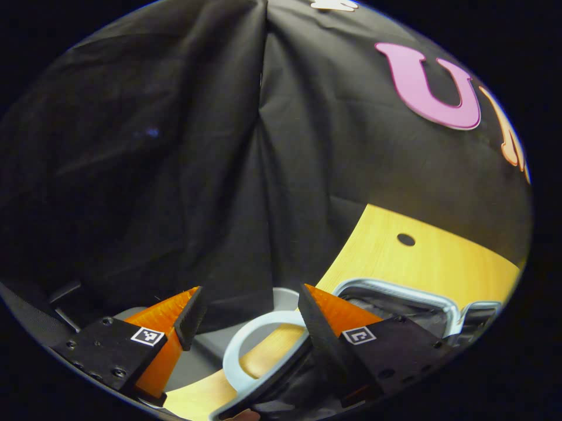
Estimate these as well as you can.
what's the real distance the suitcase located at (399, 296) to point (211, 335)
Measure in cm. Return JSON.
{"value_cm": 77.3}

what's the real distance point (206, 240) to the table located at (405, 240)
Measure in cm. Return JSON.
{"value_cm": 56.4}

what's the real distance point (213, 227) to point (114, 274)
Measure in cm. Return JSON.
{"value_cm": 35.9}

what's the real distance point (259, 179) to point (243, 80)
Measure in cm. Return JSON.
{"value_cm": 37.4}

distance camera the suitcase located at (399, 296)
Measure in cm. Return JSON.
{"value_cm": 18.7}

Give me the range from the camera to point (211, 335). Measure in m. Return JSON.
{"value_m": 0.593}

